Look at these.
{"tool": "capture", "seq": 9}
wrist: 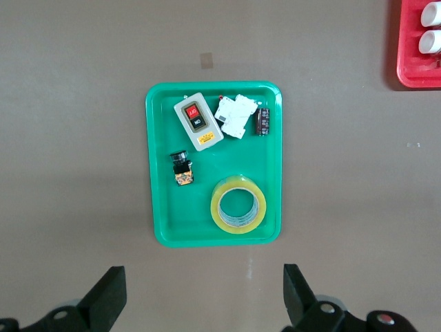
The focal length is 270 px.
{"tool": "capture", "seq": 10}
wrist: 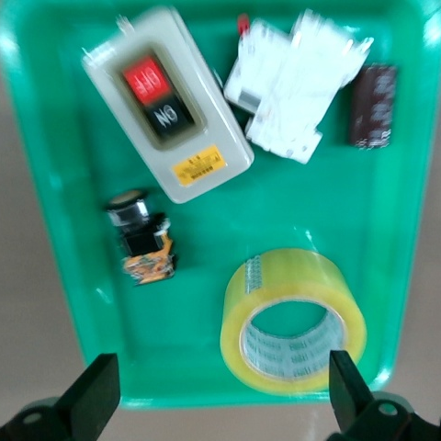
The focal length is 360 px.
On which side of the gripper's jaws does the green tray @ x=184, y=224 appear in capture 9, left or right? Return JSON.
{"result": "left"}
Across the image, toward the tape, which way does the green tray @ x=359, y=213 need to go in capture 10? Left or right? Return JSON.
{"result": "left"}
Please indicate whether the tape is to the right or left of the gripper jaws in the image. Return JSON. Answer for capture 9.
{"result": "right"}
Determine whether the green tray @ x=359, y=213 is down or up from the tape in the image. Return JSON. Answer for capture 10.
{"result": "up"}
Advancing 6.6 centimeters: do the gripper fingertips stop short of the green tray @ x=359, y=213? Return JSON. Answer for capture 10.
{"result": true}
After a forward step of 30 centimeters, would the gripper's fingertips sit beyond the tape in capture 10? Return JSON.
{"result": true}
